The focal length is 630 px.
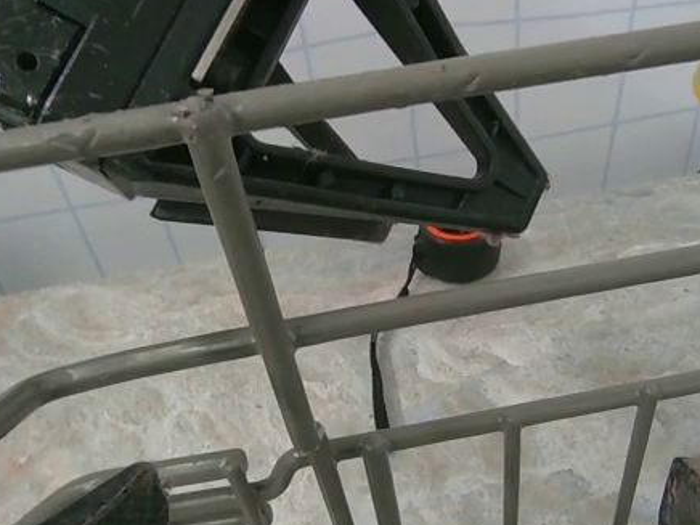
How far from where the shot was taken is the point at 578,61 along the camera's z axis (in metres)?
0.071

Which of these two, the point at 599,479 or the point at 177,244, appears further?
the point at 177,244

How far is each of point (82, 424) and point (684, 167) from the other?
521 millimetres

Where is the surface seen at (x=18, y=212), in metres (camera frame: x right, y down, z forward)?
(-0.251, -0.038, 0.495)

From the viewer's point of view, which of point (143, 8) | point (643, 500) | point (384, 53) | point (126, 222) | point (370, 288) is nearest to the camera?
point (143, 8)

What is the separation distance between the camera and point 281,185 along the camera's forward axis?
104mm

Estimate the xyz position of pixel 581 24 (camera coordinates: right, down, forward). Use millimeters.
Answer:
(174, -179, 459)

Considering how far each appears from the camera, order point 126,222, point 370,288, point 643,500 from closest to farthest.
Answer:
point 643,500, point 370,288, point 126,222

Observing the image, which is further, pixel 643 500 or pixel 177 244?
pixel 177 244

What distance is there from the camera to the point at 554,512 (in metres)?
0.274

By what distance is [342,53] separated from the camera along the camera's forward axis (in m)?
0.453

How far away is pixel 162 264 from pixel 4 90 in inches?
17.62

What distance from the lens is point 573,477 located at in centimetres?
28.7

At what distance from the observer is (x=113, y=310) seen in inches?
17.22

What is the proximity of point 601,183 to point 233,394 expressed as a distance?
0.374m

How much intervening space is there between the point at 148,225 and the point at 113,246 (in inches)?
1.38

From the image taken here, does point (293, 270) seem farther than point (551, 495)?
Yes

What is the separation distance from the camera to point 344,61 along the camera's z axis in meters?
0.457

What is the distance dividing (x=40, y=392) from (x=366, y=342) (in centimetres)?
29.1

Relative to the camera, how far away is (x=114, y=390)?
375mm

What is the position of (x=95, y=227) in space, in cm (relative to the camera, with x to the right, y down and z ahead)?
(-19.9, -2.8, 51.0)

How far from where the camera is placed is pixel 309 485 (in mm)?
305

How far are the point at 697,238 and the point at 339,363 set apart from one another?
262mm
